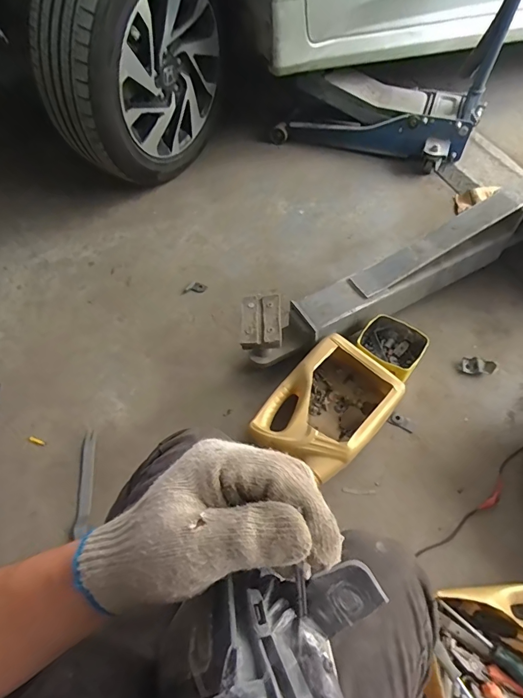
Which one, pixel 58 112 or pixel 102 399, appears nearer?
pixel 102 399

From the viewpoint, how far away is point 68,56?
906 mm

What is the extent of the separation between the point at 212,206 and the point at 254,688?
1.273 m

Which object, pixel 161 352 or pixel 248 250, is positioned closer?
pixel 161 352

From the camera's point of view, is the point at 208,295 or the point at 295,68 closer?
the point at 208,295

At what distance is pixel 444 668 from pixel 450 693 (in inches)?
1.79

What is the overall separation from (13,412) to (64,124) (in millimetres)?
765

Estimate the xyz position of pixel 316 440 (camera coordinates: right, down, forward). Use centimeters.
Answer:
(10.4, 17.5, 74.3)

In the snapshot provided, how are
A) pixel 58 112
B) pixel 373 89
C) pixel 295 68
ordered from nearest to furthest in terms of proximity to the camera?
pixel 58 112 → pixel 295 68 → pixel 373 89

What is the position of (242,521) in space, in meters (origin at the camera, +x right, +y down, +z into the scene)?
(-0.009, 0.079, 0.180)

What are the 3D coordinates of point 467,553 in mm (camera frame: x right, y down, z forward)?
(385, 381, 728)

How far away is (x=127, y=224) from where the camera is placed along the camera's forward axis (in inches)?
47.07

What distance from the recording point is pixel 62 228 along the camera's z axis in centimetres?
121.7

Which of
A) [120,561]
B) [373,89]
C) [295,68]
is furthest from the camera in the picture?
[373,89]

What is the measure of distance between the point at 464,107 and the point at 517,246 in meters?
0.539

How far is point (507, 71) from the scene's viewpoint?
1599mm

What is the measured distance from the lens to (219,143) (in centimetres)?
137.7

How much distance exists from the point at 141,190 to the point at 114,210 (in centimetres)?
11.2

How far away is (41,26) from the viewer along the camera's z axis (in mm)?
858

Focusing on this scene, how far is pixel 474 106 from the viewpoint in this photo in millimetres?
1253

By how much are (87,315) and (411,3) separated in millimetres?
1281

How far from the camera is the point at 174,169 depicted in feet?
4.277

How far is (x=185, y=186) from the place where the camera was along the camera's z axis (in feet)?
4.366
